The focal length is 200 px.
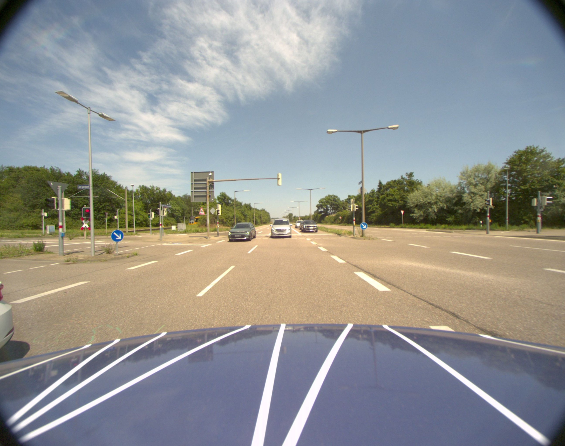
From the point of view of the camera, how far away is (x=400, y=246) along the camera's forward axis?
10841 millimetres

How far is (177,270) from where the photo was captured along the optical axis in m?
7.14

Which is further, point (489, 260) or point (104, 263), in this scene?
point (104, 263)

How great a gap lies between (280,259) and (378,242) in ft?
24.7

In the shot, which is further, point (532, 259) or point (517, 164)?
point (517, 164)

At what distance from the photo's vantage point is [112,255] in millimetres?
10492

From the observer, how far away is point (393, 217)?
39568 mm

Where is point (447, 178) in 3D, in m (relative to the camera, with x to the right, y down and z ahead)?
(26.54, -7.51, 32.20)

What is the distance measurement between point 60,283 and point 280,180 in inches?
573

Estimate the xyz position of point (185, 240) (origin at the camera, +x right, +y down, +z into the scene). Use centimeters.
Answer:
(-942, 145, 1902)

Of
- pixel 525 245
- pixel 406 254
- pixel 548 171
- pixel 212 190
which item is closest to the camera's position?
pixel 406 254

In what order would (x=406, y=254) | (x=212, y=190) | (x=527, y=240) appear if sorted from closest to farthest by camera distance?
(x=406, y=254)
(x=527, y=240)
(x=212, y=190)

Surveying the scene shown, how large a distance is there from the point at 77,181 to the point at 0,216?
12233mm

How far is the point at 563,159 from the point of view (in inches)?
859

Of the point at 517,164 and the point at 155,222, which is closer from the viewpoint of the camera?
the point at 517,164

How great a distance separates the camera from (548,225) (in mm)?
22608

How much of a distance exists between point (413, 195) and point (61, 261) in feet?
137

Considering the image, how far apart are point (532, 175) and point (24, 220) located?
253ft

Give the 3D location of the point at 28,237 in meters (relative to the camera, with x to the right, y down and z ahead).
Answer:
(-31.38, 1.51, 24.37)

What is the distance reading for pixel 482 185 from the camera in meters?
26.2

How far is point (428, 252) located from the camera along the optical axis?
8.95 meters

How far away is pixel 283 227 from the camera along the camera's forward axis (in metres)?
18.5

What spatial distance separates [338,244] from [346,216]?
50631 millimetres
